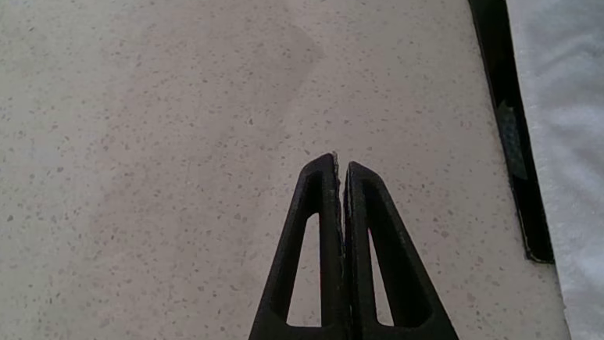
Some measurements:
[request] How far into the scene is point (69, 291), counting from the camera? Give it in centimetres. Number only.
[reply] 30.7
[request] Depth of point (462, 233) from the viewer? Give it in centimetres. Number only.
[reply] 32.7
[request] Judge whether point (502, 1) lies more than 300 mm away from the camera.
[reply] yes
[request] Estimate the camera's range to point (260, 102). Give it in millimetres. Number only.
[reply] 392
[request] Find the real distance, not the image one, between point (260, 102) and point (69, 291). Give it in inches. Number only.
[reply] 7.5
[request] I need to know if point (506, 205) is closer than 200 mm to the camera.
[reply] no
